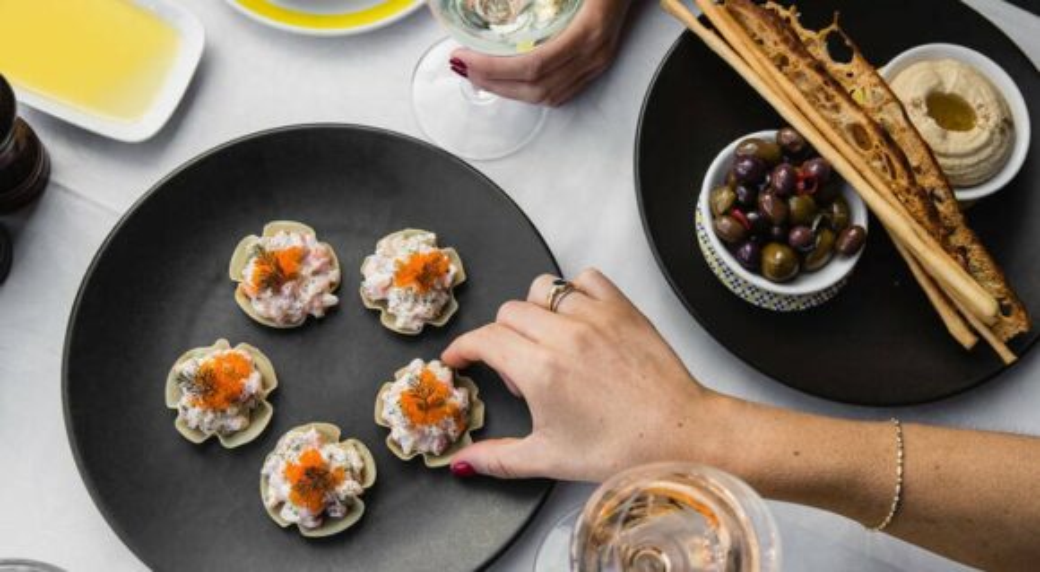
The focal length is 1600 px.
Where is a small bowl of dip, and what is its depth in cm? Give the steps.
Position in the image: (963, 115)
Edges: (917, 47), (1010, 180)
Apparent size = √((1010 - 917)² + (180 - 47)²) = 162 px
Actual size ≈ 9.3 cm
Distance = focal length · actual size / apparent size = 1600 · 9.3 / 162 = 91.9 cm
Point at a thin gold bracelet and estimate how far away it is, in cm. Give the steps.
Position in the image: (897, 479)
Edges: (883, 529), (901, 424)
Apparent size = √((901 - 883)² + (529 - 424)²) = 107 px
Actual size ≈ 5.7 cm
Distance = focal length · actual size / apparent size = 1600 · 5.7 / 107 = 85.2 cm
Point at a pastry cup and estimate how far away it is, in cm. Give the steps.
Position in the image: (354, 506)
Edges: (300, 533), (352, 440)
Apparent size = √((352 - 300)² + (533 - 440)²) = 107 px
Actual size ≈ 5.9 cm
Distance = focal length · actual size / apparent size = 1600 · 5.9 / 107 = 88.2 cm
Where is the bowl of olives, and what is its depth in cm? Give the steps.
Position in the image: (782, 214)
Edges: (719, 153), (843, 278)
Apparent size = √((843 - 719)² + (278 - 153)²) = 176 px
Actual size ≈ 9.8 cm
Distance = focal length · actual size / apparent size = 1600 · 9.8 / 176 = 89.1 cm
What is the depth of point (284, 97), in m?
0.97
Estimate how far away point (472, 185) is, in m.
0.93
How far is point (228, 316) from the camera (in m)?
0.93
